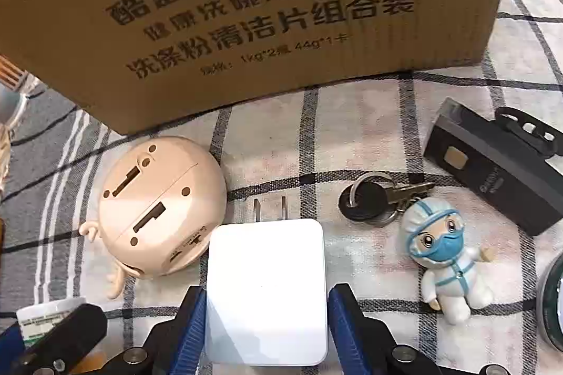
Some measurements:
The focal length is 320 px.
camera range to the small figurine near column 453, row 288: 4 inches
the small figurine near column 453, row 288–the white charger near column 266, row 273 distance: 3 inches
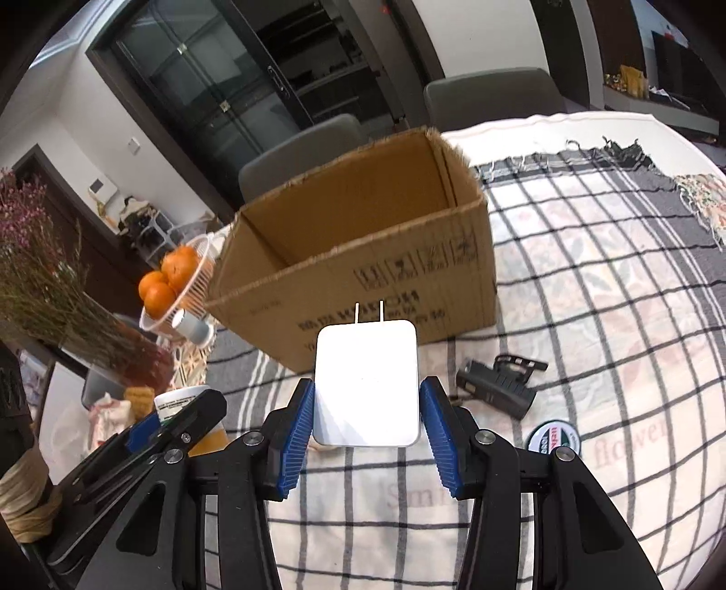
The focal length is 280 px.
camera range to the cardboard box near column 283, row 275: 7 inches
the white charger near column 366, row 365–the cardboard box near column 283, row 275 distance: 4 inches
